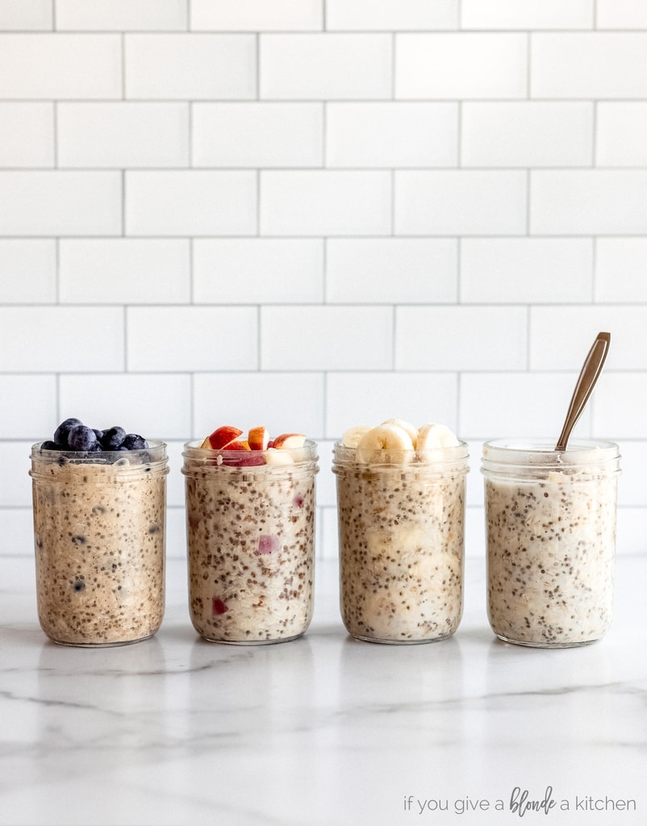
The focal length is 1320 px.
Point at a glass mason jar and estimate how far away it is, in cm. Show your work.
Pixel: (549, 540)
Edges: (549, 646), (551, 443)
Apparent size = sqrt((551 - 549)^2 + (646 - 443)^2) = 203 px
True size ≈ 12.6 cm
Distance = focal length * true size / apparent size = 1320 * 12.6 / 203 = 81.9 cm
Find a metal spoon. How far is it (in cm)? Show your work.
Pixel: (584, 385)
Edges: (558, 449), (606, 333)
Apparent size = sqrt((606 - 558)^2 + (449 - 333)^2) = 126 px
True size ≈ 7.9 cm
Distance = focal length * true size / apparent size = 1320 * 7.9 / 126 = 82.8 cm
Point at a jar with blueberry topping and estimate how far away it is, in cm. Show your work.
Pixel: (99, 541)
Edges: (99, 444), (99, 645)
Apparent size = 645 - 444 = 201 px
True size ≈ 12.5 cm
Distance = focal length * true size / apparent size = 1320 * 12.5 / 201 = 82.1 cm
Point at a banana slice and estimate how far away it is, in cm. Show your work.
Pixel: (384, 444)
Edges: (356, 449), (411, 439)
Apparent size = sqrt((411 - 356)^2 + (449 - 439)^2) = 56 px
True size ≈ 3.4 cm
Distance = focal length * true size / apparent size = 1320 * 3.4 / 56 = 80.1 cm
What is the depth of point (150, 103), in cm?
104.8
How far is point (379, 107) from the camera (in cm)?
105.0
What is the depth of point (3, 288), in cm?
106.0
